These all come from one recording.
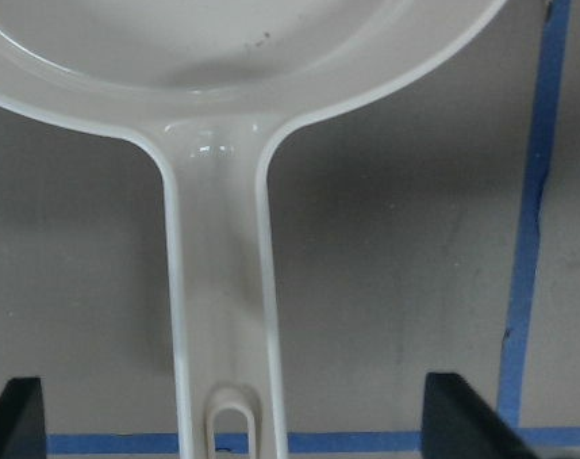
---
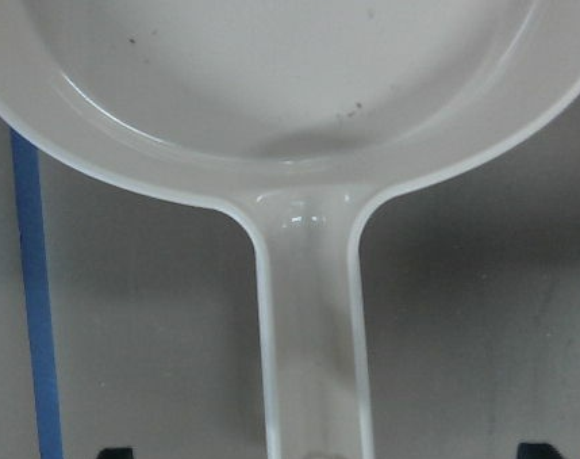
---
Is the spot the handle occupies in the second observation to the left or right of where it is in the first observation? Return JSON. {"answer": "right"}
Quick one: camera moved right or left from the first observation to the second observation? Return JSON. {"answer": "left"}
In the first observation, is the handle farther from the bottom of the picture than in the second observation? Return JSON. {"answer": "yes"}
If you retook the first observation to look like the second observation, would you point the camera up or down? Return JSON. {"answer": "up"}
